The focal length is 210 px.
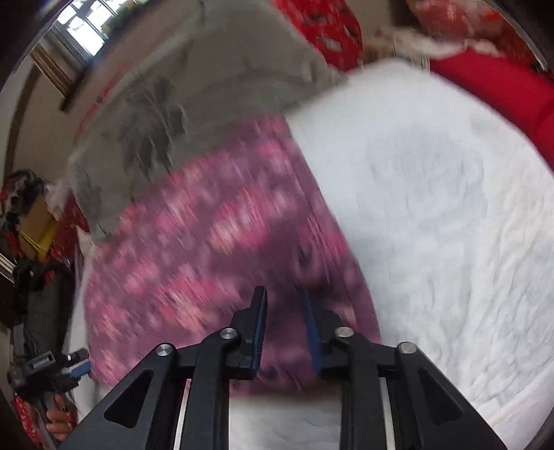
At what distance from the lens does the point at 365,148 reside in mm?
165

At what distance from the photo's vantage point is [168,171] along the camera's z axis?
30.0 cm

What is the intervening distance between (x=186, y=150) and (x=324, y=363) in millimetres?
322

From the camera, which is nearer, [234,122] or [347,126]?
[347,126]

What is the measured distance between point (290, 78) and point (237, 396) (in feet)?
1.16

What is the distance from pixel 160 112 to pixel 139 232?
18.7 cm

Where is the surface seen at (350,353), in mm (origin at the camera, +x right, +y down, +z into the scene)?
(25, 43, 64)

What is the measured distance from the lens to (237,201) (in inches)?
7.27

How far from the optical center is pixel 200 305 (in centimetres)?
14.8

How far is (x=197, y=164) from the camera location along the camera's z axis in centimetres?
24.7

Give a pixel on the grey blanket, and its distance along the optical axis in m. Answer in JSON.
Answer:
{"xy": [208, 87], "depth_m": 0.235}

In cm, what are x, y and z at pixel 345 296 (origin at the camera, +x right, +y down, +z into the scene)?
(3.7, 3.6, 11.3)

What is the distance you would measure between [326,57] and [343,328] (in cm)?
44.6

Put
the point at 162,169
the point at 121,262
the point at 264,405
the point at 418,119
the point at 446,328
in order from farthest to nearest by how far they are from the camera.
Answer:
the point at 162,169 > the point at 121,262 > the point at 418,119 > the point at 264,405 > the point at 446,328

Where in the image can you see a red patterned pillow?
[332, 31]

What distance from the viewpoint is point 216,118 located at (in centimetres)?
26.3

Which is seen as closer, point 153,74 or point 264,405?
point 264,405

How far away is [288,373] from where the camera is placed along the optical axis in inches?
4.04

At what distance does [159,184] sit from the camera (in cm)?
27.8

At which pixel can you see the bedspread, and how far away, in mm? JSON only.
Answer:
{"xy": [449, 225], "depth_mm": 99}

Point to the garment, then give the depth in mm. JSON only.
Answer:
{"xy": [208, 242], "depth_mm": 178}
